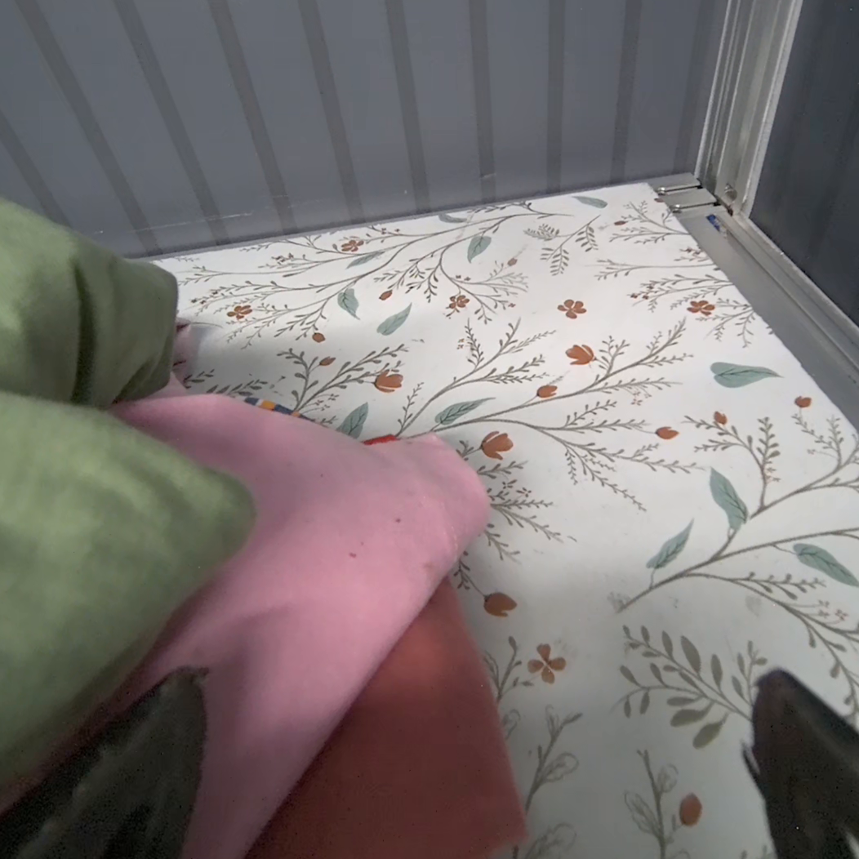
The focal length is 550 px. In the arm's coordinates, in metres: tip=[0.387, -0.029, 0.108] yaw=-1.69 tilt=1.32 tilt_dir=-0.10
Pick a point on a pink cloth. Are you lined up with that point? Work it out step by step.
Pink cloth: at (294, 624)
Where the gripper would land if it went straight down: (497, 845)
Gap right in the picture ≈ -0.038 m
Gap up in the picture ≈ 0.019 m
Picture right, in the arm's axes = (cos(yaw), sin(yaw)) = (cos(-1.69), sin(-1.69)) = (-0.119, -0.993)
Picture up, in the arm's axes = (-sin(yaw), cos(yaw)) = (0.993, -0.119)
Move = gap right * picture right + gap up * picture up = -0.038 * (-0.119, -0.993) + 0.019 * (0.993, -0.119) = (0.023, 0.035) m
New position = tip + move = (0.387, -0.029) + (0.023, 0.035) = (0.410, 0.006) m
Length of the move = sqrt(0.023^2 + 0.035^2) = 0.042 m
Lined up (within 0.02 m)? 0.042 >= 0.02, so no
